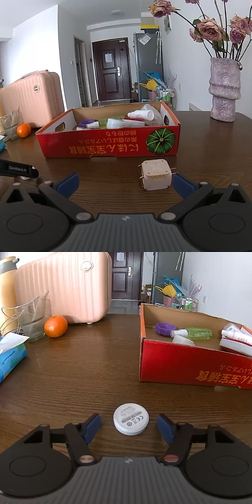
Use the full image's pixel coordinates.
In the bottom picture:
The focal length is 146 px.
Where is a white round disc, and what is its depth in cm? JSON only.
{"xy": [131, 421], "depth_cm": 15.7}
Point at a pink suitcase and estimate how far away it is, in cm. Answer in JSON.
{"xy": [68, 285], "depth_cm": 29.7}
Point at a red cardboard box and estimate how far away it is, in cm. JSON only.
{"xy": [198, 366], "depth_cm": 18.7}
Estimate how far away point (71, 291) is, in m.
0.310
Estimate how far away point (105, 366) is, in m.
0.245
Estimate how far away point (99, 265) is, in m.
0.271
